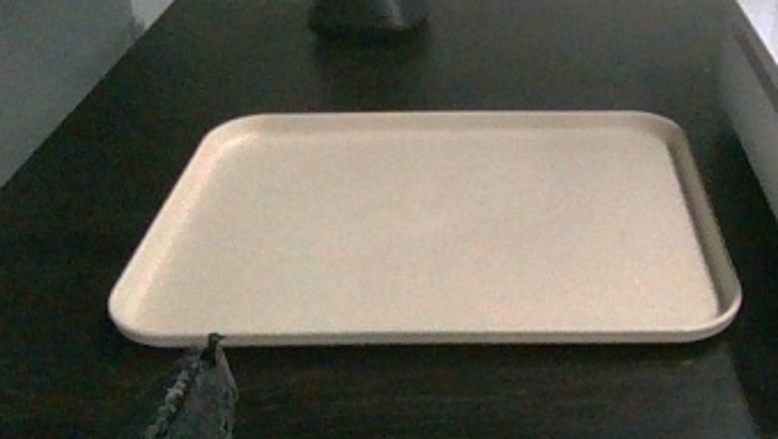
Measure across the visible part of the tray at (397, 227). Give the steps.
Real size ≈ 30.3 cm
Opposite edges: (149, 230), (714, 225)
Apparent size = √((714 − 149)² + (230 − 225)²) = 565 px
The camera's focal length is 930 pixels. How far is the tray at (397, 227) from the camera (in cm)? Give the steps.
Distance = focal length × real size ÷ apparent size = 930 × 30.3 ÷ 565 = 49.9 cm
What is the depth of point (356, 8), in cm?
73.7
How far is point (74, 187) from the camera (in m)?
0.558
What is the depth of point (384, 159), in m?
0.579
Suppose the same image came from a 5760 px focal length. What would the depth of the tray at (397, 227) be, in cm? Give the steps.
Distance = focal length × real size ÷ apparent size = 5760 × 30.3 ÷ 565 = 308.9 cm
